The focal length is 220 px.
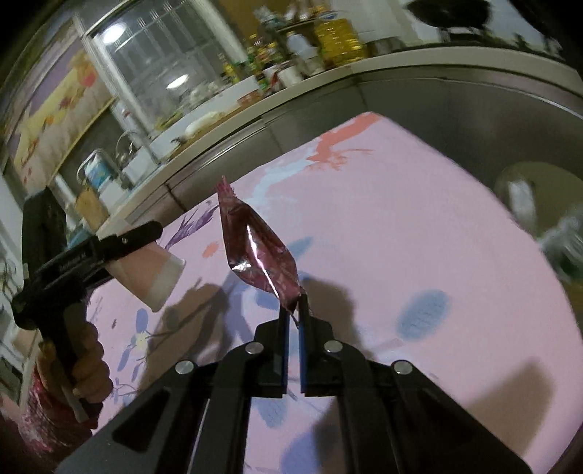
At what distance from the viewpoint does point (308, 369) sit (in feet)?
0.240

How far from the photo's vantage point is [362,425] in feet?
0.144

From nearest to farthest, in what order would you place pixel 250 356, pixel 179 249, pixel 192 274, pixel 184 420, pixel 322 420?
pixel 184 420 → pixel 250 356 → pixel 322 420 → pixel 192 274 → pixel 179 249

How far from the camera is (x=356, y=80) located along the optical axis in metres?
0.616

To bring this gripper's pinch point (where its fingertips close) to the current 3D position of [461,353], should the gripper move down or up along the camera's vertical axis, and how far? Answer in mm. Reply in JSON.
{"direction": "down", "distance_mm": 24}

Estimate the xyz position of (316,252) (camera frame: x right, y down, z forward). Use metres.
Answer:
(0.020, 0.003, 0.204)

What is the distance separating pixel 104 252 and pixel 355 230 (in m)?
0.215

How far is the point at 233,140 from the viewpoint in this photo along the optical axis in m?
0.640

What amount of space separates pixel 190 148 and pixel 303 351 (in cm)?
71.0

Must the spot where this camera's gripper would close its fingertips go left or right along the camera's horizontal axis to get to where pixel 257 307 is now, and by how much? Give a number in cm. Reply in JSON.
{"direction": "left", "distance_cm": 3.4}

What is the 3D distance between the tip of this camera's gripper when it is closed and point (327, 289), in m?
0.050

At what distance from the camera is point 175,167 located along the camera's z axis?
0.613 meters

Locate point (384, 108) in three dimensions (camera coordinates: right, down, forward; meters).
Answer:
(0.306, -0.472, 0.604)

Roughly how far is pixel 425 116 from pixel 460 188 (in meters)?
0.490

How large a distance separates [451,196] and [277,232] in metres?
0.187

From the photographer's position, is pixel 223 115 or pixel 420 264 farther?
pixel 223 115

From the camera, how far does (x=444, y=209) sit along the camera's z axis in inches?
6.23

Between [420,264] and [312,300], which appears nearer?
[420,264]

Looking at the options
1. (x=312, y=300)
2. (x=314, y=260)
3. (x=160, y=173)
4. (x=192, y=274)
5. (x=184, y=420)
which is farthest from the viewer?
(x=160, y=173)

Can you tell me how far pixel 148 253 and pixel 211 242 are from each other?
0.142 meters

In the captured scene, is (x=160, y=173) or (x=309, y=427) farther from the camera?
(x=160, y=173)

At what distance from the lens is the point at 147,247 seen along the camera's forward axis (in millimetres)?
177

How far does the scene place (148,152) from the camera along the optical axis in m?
0.952

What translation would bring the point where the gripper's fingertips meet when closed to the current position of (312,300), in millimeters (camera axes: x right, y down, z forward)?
(13, 4, 43)

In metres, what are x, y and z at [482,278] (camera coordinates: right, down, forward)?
(0.125, 0.020, 0.109)

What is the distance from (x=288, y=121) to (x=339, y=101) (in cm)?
20.6

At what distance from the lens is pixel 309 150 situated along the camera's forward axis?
392 mm
